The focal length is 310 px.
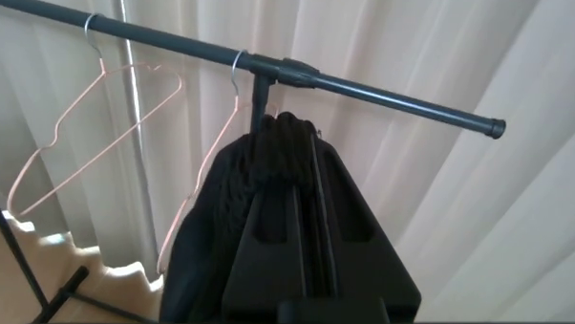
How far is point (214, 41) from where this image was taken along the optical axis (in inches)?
26.42

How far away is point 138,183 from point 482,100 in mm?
969

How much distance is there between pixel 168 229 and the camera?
1.10m

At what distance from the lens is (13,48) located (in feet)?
2.69

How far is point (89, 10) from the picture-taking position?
70.6 cm

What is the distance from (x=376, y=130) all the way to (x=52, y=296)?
4.706ft

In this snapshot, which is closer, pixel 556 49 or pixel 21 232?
pixel 556 49

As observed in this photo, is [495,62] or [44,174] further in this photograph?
[44,174]

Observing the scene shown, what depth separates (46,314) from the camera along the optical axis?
1.17 m

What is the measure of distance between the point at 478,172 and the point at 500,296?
1.593 feet

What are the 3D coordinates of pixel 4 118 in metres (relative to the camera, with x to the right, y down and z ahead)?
(-0.958, -0.145, 1.017)

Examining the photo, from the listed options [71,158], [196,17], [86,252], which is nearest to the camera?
[196,17]

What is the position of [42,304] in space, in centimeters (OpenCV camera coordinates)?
(-92.8, 54.0, 115.0)

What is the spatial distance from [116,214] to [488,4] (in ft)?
4.20

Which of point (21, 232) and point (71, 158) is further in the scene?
point (21, 232)

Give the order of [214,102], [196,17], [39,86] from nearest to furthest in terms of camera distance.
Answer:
[196,17]
[214,102]
[39,86]

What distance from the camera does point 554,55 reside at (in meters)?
0.55

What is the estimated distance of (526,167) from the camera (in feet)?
2.22

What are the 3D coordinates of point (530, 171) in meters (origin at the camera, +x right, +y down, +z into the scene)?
(0.521, 0.020, 0.678)

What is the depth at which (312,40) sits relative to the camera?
0.62m

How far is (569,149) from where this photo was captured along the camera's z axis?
2.073ft

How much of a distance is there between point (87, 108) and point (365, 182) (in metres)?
0.81

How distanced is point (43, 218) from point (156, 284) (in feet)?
1.95
